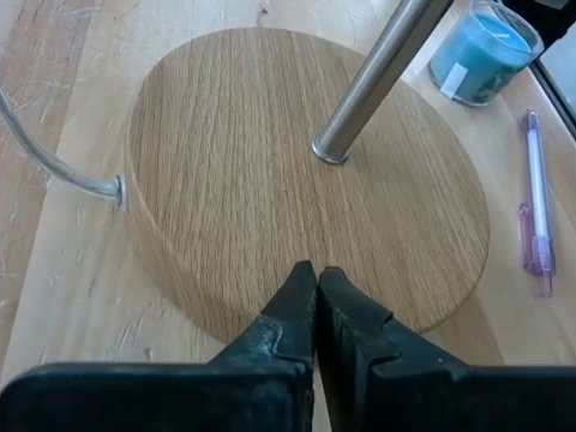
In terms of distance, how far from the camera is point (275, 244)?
0.430ft

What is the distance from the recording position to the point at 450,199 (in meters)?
0.167

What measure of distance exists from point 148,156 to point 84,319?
0.064 meters

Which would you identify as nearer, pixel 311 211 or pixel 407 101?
pixel 311 211

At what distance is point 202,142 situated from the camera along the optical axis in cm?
14.1

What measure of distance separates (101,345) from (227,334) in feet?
0.151

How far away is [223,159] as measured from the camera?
140mm

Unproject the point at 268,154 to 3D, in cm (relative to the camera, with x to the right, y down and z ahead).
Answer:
(-0.8, -2.3, 14.7)

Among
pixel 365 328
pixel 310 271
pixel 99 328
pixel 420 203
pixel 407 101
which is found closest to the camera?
pixel 365 328

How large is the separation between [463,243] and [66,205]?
0.529 ft

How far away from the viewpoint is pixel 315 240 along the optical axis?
0.448 feet

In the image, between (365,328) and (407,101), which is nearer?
(365,328)

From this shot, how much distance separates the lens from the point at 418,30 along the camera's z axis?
116mm

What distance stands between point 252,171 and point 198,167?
19 mm

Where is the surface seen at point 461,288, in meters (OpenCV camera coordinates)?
(0.065, 0.027, 0.146)

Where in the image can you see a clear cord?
[13,120]

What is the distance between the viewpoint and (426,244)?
151 millimetres

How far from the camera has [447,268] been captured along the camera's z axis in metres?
0.149
